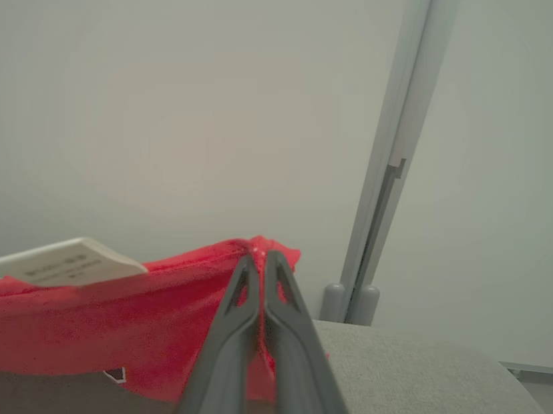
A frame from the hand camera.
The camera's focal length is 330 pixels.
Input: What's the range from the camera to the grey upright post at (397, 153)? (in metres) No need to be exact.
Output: 0.47 metres
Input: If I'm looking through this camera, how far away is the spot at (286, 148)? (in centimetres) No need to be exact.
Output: 47 centimetres
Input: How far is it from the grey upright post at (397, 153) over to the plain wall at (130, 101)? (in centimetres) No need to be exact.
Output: 37 centimetres
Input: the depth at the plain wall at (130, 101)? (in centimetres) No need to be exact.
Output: 45 centimetres
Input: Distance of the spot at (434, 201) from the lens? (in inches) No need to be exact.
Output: 20 inches
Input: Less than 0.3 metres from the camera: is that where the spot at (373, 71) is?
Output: no
